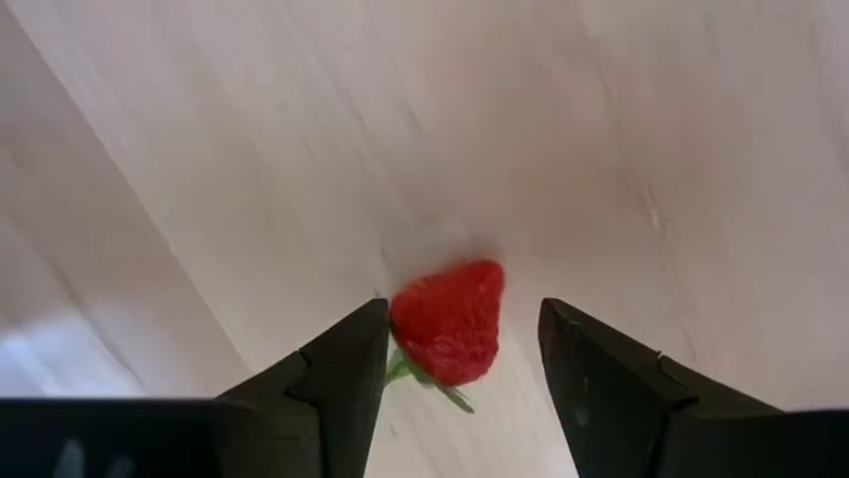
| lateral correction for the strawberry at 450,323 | left by 0.4 cm |
